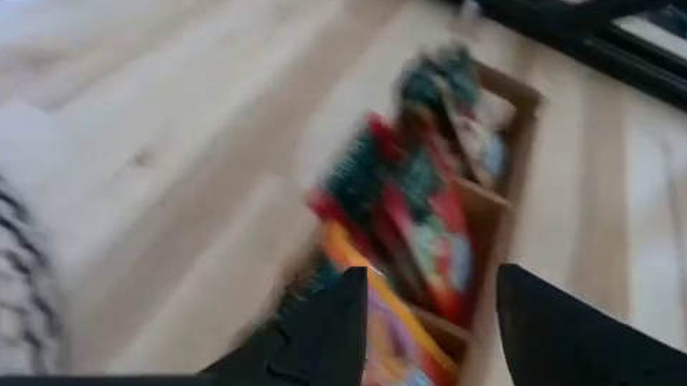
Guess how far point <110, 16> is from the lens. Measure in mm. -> 323 millimetres
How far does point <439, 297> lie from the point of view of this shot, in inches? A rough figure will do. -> 7 inches
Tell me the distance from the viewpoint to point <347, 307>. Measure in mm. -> 82 millimetres
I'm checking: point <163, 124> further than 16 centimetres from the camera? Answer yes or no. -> Yes
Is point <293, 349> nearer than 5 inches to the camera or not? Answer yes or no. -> Yes
